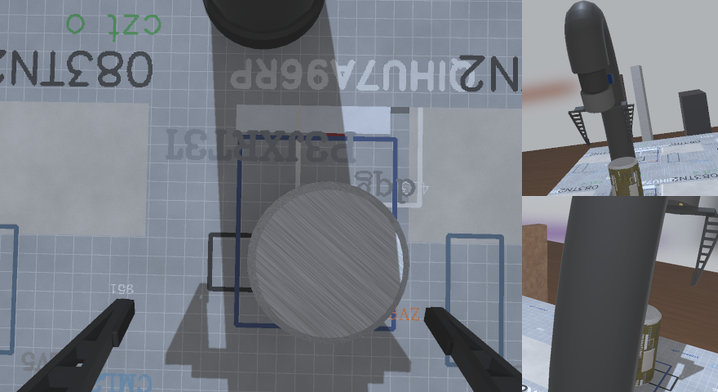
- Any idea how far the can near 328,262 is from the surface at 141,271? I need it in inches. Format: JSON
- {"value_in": 6.4}
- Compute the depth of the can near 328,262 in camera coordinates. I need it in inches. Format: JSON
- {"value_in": 7.4}
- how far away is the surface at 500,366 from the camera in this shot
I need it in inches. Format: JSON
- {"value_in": 4.4}
